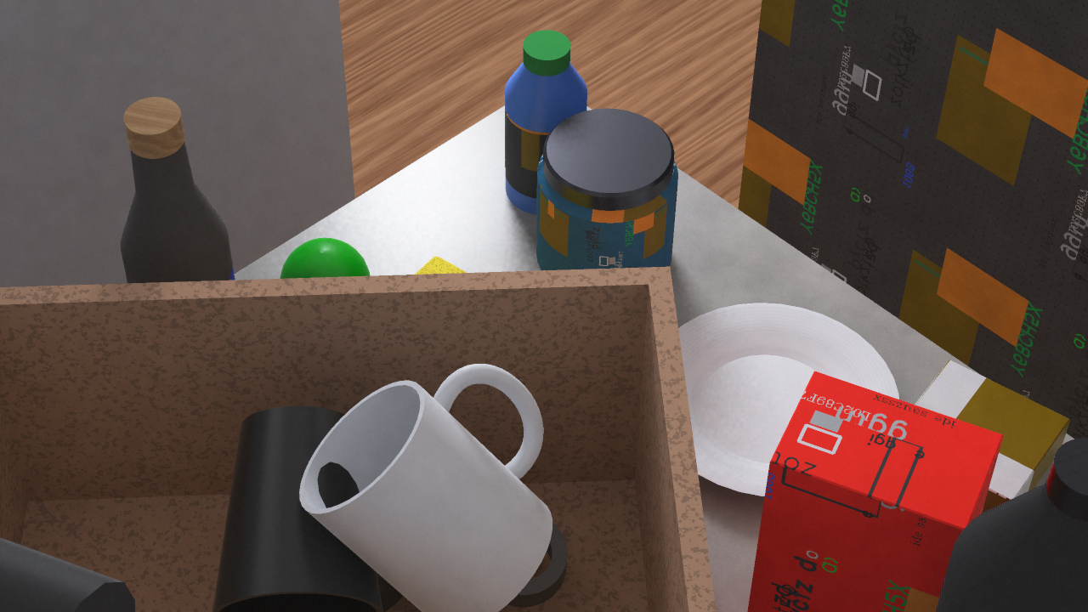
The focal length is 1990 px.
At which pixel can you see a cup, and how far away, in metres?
[283, 529], 0.974 metres

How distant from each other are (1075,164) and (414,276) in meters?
0.604

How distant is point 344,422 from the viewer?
100.1cm

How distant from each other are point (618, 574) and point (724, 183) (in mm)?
1266

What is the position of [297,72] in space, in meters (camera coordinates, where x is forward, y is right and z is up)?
(1.625, -0.201, 0.191)

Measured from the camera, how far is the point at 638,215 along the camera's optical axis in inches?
47.96

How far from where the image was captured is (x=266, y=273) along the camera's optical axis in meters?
1.290

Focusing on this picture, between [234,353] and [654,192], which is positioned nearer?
[234,353]

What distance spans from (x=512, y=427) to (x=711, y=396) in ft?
0.485

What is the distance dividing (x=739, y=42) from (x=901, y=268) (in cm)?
92.6

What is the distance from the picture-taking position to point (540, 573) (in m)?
1.127

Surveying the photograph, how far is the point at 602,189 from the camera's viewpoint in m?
1.206

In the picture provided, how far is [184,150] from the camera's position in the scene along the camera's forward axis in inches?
41.87

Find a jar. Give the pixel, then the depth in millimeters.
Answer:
[606, 193], 1205 millimeters

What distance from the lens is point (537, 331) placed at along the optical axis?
1.074 meters

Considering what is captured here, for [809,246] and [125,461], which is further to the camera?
[809,246]

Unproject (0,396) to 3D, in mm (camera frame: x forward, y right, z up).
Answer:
(1089, -298, -50)

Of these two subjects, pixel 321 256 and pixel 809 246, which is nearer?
pixel 321 256

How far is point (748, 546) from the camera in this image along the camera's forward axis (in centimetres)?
114.5
